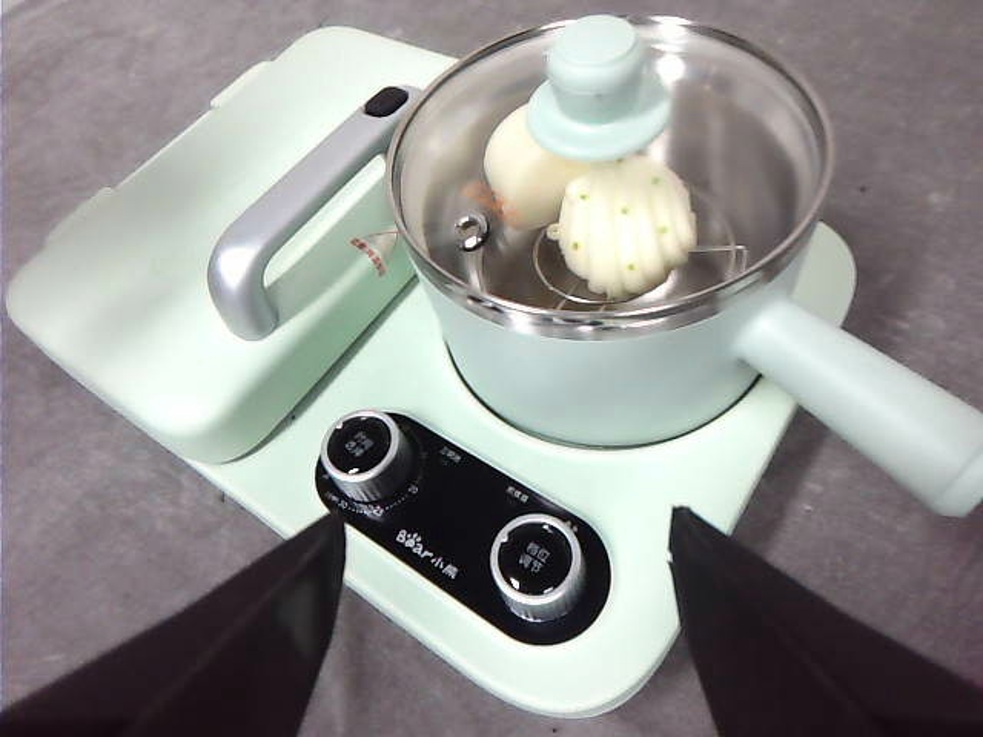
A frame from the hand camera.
Question: left or right of the jaws: the steamer at <615, 360>
Answer: right

Question: How far in the gripper's pointing direction does the pleated bun at <627, 228> lie beyond the fingertips (millimeters)?
Answer: 158 millimeters

Question: What side-to-side motion aligns the claw with the smooth bun at <521, 166> (millimeters)?
Answer: 7 millimeters to the right

Question: is the pleated bun at <627, 228> on the gripper's right side
True or false?
Answer: true

Question: What is the depth gap between the gripper fingertips and the smooth bun at <521, 166>, along the approach direction only (millimeters)?
Answer: 196 millimeters

